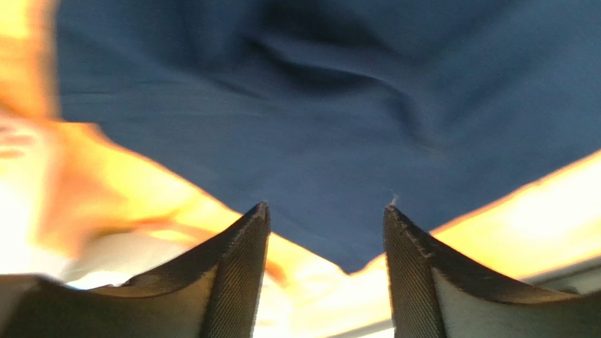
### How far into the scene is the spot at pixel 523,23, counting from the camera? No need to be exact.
15cm

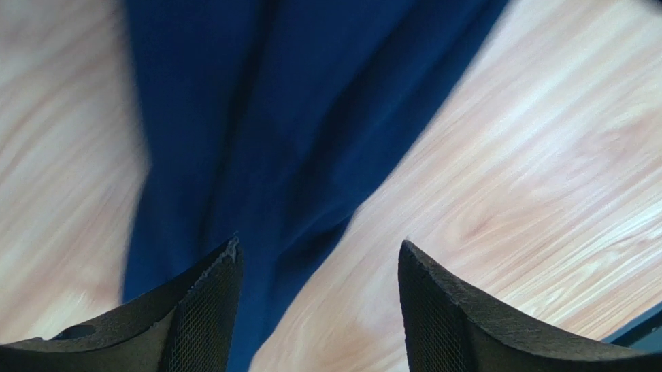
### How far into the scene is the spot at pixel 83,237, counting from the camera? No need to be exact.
18cm

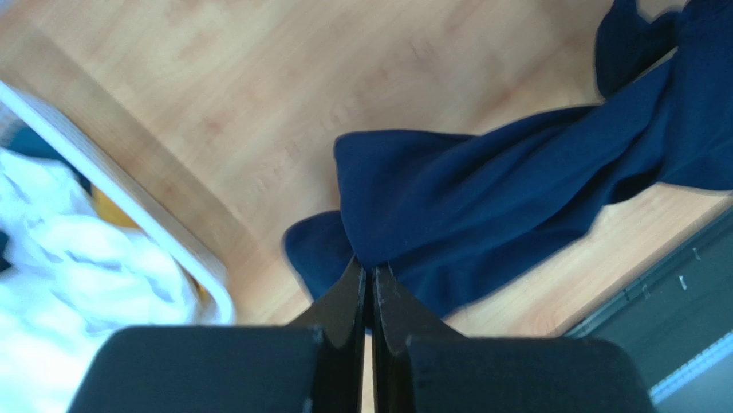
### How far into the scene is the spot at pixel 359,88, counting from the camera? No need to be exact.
41cm

